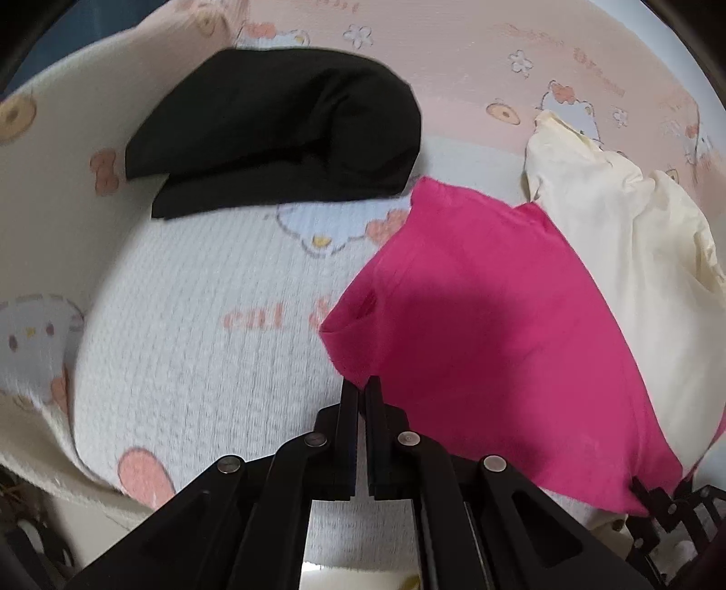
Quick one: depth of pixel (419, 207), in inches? 6.8 inches
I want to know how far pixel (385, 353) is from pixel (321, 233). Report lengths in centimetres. 9.4 centimetres
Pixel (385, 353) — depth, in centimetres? 13.4 centimetres
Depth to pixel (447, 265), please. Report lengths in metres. 0.155 metres
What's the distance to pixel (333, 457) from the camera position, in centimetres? 6.7 centimetres
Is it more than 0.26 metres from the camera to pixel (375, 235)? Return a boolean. False
